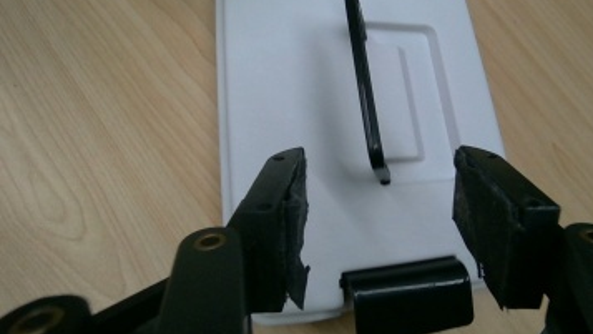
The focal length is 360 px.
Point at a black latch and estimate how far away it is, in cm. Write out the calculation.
Location: (407, 294)
Opposite edges: (355, 310), (470, 285)
Apparent span = √((470 - 355)² + (310 - 285)²) = 118 px
True span ≈ 6.0 cm
Distance = focal length × true span / apparent span = 360 × 6.0 / 118 = 18.3 cm
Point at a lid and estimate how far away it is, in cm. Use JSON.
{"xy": [291, 75], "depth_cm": 21.1}
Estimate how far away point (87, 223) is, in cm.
18.5
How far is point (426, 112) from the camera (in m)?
0.23
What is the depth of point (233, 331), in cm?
5.0
